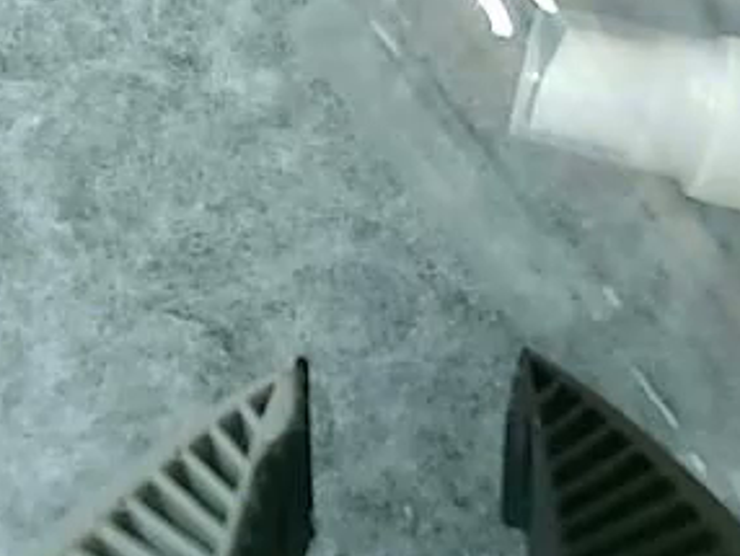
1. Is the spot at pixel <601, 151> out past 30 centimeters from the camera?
No
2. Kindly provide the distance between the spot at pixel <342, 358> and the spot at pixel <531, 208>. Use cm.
approx 3.1 centimeters
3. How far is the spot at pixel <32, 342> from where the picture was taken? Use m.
Roughly 0.156 meters.
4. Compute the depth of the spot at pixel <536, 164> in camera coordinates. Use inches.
The camera is 6.0 inches from the spot at pixel <536, 164>.
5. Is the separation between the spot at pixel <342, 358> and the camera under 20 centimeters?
Yes
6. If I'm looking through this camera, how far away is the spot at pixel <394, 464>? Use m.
Looks like 0.146 meters.
